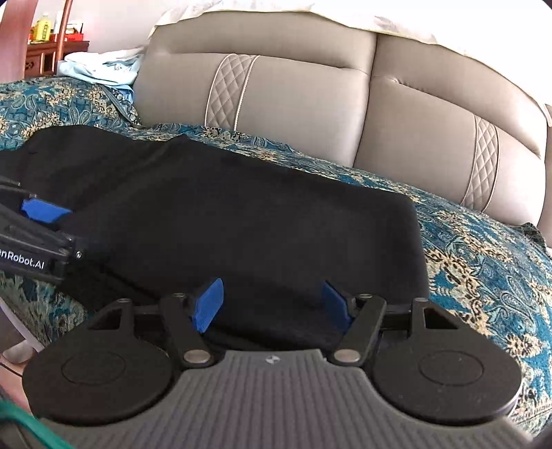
Estimate how far the spot at column 350, row 144 lies from the spot at column 418, row 101 in the physical scene.
A) 160.2 cm
B) 42.5 cm
C) 82.5 cm
D) 21.9 cm
Answer: D
Estimate how far the spot at column 296, row 335 lies from the spot at column 270, row 88 in the physical scene.
A) 59.5 cm
B) 34.0 cm
Answer: A
Estimate how far the spot at column 204, row 299 lies from the spot at column 470, row 126 in the physical scene.
A) 17.5 cm
B) 68.4 cm
C) 34.6 cm
Answer: B
Say which is more distant from the camera: the spot at column 460, row 116 or the spot at column 296, row 335.
A) the spot at column 460, row 116
B) the spot at column 296, row 335
Answer: A
